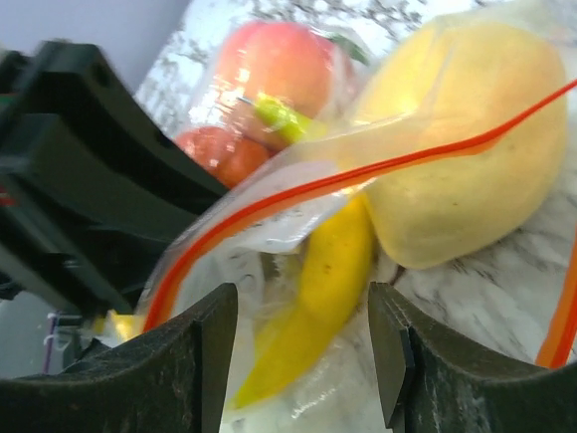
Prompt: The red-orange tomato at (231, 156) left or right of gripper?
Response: Left

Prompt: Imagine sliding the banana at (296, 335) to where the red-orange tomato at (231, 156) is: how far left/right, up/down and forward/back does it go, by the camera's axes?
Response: 1 in to the left / 3 in up / 0 in forward

